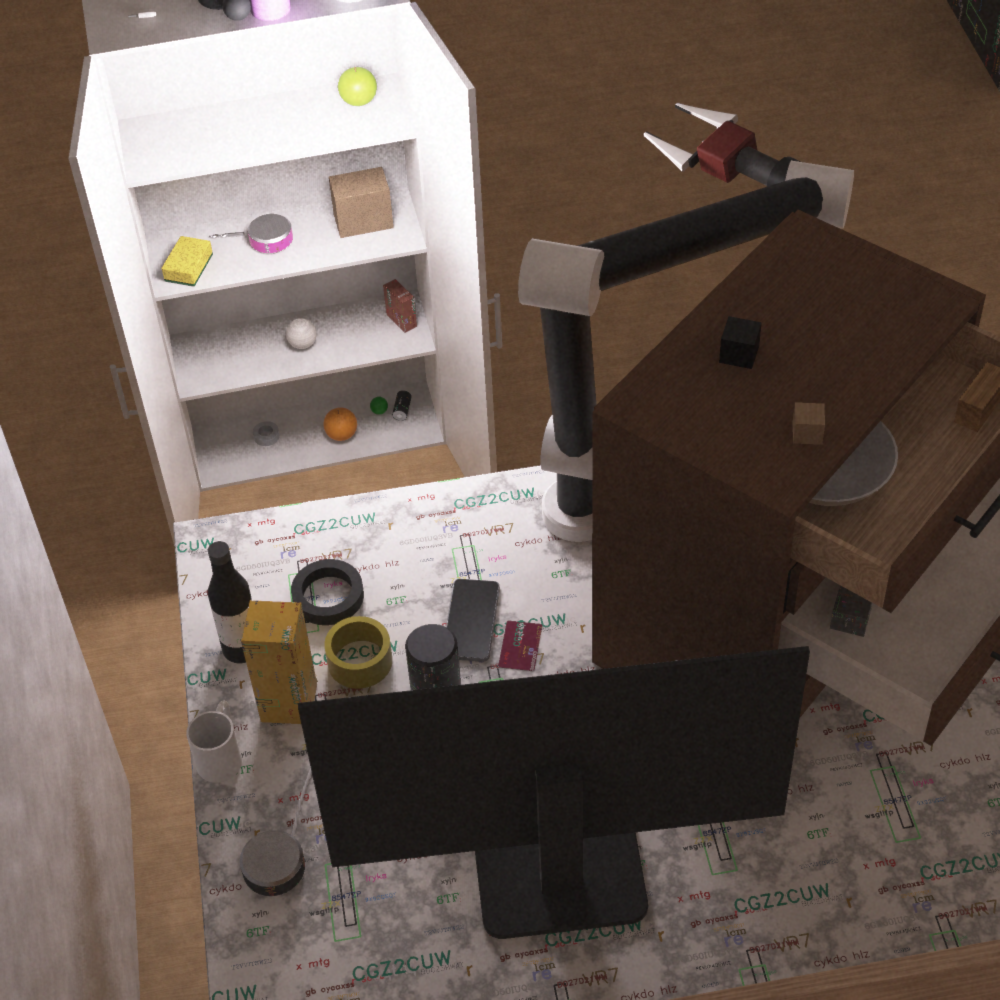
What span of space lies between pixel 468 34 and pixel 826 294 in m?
2.768

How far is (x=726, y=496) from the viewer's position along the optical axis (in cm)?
220.7

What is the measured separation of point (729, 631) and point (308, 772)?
24.94 inches

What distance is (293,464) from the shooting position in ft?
12.895

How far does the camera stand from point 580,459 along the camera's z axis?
2.704 metres

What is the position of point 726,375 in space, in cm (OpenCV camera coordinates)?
(28.6, -15.7, 230.7)

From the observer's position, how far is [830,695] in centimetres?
262.9

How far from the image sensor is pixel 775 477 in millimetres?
2194

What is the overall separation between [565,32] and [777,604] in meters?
2.987

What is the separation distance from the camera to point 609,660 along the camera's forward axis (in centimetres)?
264.5

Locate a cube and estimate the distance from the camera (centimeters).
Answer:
(740,342), 228.5 centimeters

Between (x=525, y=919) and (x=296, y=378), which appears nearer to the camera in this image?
(x=525, y=919)

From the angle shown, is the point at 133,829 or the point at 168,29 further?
the point at 133,829

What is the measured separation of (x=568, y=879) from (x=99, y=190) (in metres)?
1.411

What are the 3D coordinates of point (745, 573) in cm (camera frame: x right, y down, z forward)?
(30.6, 9.2, 228.4)

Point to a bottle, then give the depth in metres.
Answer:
[228,601], 2.594 metres

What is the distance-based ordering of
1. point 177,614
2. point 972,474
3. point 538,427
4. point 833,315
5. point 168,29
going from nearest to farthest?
point 972,474 → point 833,315 → point 168,29 → point 177,614 → point 538,427

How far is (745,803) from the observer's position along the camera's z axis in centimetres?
236.1

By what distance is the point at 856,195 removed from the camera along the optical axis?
444.6 centimetres
